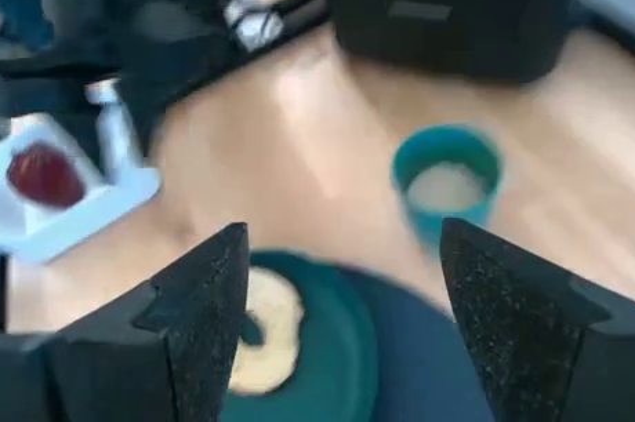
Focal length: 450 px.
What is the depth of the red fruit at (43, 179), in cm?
48.1
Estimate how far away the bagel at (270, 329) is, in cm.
36.4
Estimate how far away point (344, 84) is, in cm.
54.3
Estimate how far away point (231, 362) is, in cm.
9.3
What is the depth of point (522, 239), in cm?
38.5
